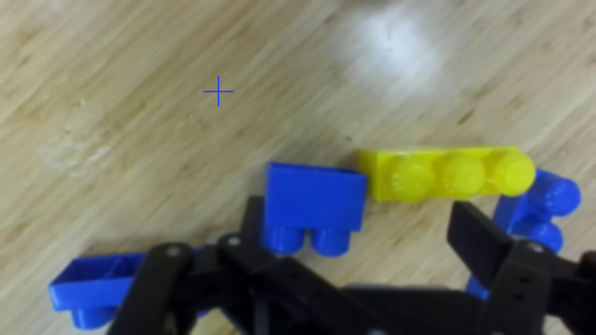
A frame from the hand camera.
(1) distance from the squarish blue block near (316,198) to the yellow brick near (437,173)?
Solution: 2.9 in
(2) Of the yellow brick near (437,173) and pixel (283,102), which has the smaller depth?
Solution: The yellow brick near (437,173)
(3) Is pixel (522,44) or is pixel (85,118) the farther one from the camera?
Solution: Pixel (522,44)
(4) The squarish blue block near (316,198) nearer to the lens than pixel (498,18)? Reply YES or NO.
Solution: YES
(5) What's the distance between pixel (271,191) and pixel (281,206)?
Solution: 0.4 in
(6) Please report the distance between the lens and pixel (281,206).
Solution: 8.3 in
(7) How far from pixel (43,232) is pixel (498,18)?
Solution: 13.7 in
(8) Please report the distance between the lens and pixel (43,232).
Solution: 8.8 in
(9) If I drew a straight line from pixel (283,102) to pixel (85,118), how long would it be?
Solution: 5.0 in
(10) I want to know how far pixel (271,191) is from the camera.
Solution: 8.2 in
